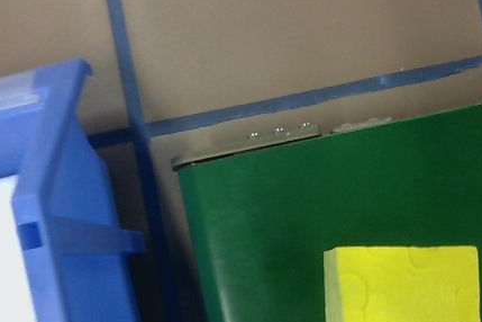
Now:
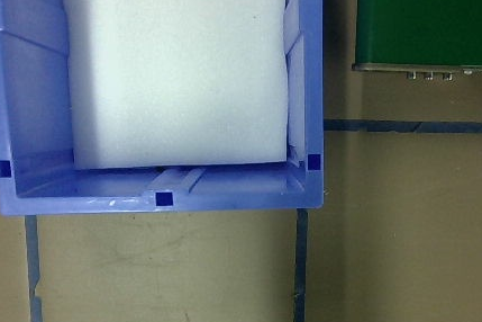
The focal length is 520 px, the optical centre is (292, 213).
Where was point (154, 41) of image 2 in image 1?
out of view
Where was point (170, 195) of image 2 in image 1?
out of view
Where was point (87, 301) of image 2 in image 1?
out of view
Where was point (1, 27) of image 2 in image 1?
out of view
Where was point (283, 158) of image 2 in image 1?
out of view
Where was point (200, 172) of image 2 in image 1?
out of view
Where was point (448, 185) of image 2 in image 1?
out of view
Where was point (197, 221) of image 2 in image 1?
out of view
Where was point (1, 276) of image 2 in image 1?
out of view
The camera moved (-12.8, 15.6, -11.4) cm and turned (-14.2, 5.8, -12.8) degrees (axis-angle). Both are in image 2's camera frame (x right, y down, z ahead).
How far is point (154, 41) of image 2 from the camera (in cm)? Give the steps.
Same point in image 1: out of view, so can't triangulate
Depth by eye ≈ 41.3 cm
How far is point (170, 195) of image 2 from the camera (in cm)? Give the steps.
Same point in image 1: out of view, so can't triangulate
Depth by eye ≈ 33.1 cm
